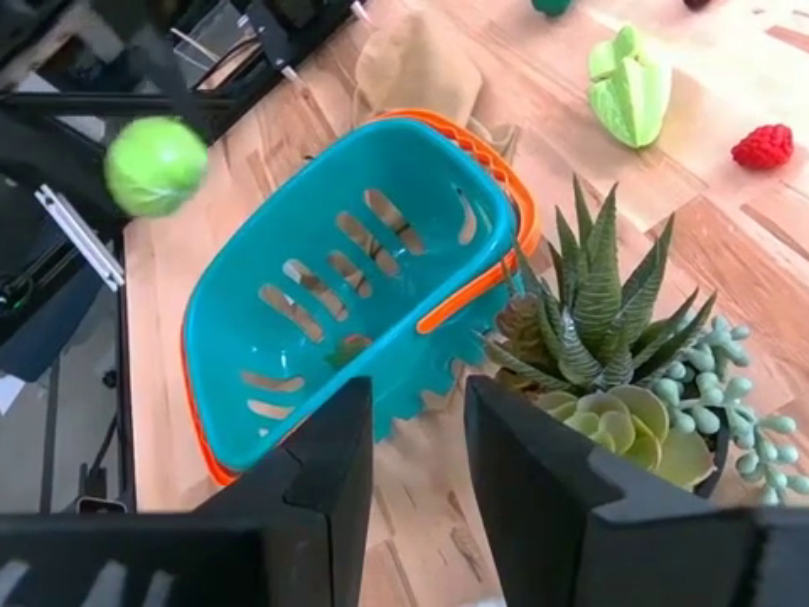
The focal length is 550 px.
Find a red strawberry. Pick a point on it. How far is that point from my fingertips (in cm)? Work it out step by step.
Where the fingertips would meet: pixel (425, 398), depth ≈ 10.9 cm
Red strawberry: pixel (760, 152), depth ≈ 29.0 cm
Forward = object depth − fingertip depth = 29.0 − 10.9 = 18.1 cm
Right of the fingertips ≈ 19.8 cm
Down from the fingertips ≈ -10.0 cm
Straight-line distance = √(forward² + right² + down²) = √(18.1² + 19.8² + (-10.0)²) = 28.6 cm
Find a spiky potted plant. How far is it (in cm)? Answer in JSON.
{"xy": [607, 363], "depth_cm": 21.6}
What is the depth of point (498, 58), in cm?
46.1
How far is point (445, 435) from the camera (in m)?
0.337
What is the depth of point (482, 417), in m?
0.089
